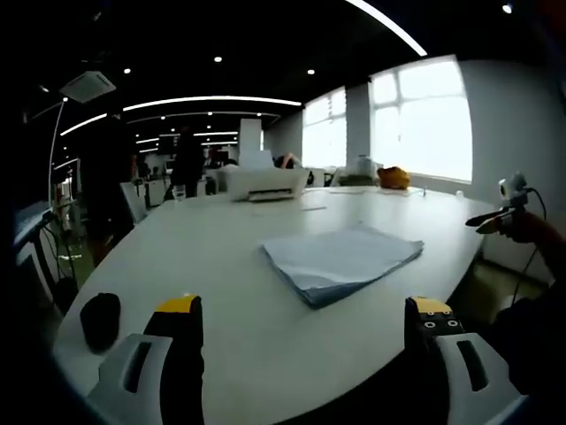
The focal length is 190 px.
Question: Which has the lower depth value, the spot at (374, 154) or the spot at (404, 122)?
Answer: Going with the spot at (404, 122).

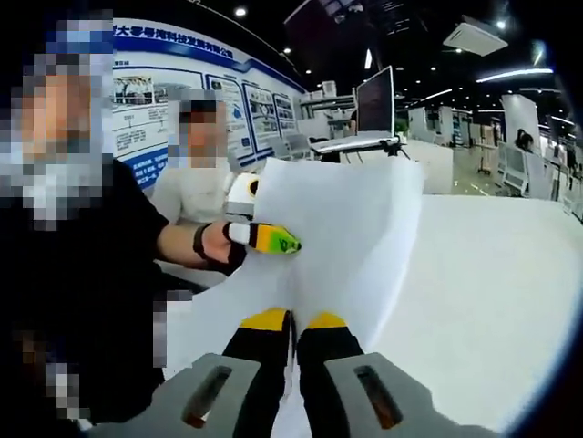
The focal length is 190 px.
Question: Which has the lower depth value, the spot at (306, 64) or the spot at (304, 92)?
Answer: Going with the spot at (306, 64).

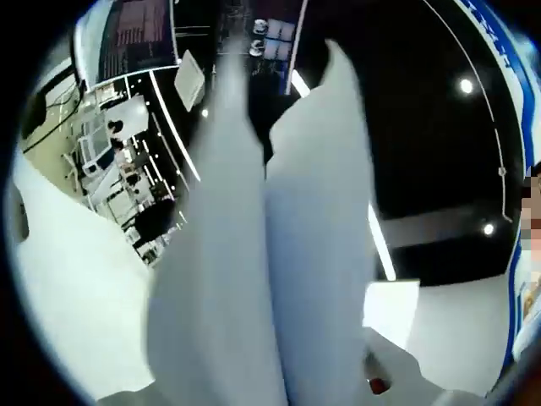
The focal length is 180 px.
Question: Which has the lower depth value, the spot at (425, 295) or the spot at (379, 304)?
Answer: Going with the spot at (425, 295).

